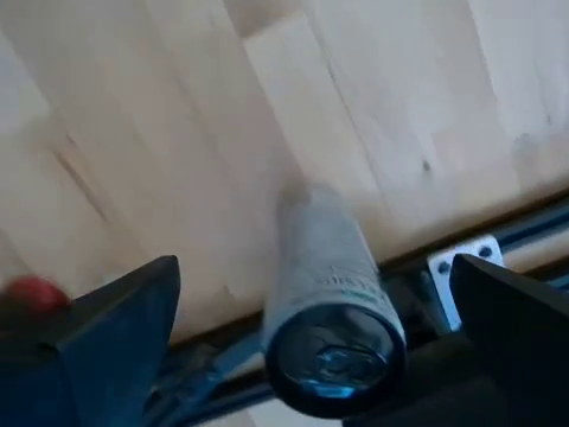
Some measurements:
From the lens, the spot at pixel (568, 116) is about 10.5in away.
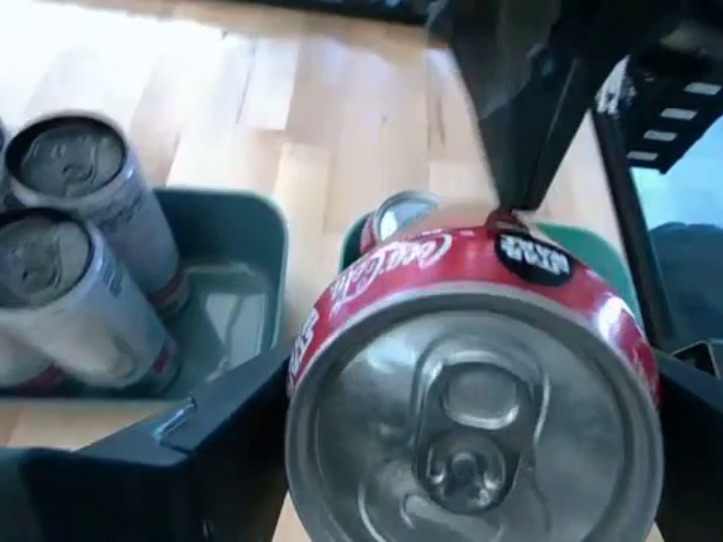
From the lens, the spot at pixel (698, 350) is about 14.0in away.
